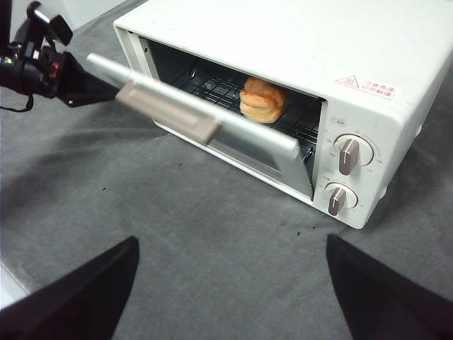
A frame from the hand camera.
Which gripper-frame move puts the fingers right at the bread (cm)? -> Right 3.8 centimetres, up 1.1 centimetres, forward 28.4 centimetres.
